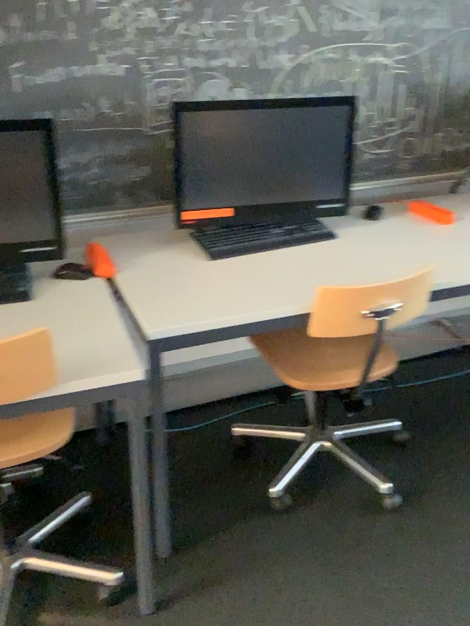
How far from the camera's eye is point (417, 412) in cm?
279

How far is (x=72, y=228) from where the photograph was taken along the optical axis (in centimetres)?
240

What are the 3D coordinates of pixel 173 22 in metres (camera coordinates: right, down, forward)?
(-0.19, -0.91, 2.28)

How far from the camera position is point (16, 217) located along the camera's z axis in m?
1.99

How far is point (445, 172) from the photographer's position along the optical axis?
2.87 m

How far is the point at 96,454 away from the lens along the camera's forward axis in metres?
2.57

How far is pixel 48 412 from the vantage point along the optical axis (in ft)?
5.74

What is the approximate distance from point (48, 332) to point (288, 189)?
951mm

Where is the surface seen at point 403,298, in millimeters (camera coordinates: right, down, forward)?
(460, -41, 2003)

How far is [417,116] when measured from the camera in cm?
273

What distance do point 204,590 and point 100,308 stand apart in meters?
0.81

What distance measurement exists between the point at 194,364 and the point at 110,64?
48.6 inches

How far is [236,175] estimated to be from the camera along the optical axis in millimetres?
2286

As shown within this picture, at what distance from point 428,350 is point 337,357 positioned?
3.68 ft

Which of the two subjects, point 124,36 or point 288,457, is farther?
point 288,457

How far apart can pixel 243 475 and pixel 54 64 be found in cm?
143

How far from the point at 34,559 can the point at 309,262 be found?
1.14 metres

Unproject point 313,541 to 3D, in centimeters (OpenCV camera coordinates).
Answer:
(23, 66, 219)

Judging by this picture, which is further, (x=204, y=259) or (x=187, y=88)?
(x=187, y=88)

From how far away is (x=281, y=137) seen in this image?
228cm

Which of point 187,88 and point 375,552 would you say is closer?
point 375,552
